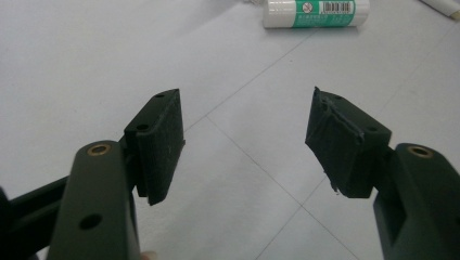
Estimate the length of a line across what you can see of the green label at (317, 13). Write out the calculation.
True size ≈ 5.5 cm
Edges: (296, 13), (354, 13)
Size in pixels = 354 - 296 = 58 px
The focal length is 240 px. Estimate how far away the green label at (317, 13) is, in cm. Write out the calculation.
Distance from the camera = focal length · true size / size in pixels = 240 · 5.5 / 58 = 22.8 cm
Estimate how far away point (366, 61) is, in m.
0.215
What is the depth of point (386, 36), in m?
0.232
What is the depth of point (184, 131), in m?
0.173
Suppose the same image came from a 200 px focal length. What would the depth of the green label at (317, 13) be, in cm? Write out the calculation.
Distance from the camera = focal length · true size / size in pixels = 200 · 5.5 / 58 = 19.0 cm
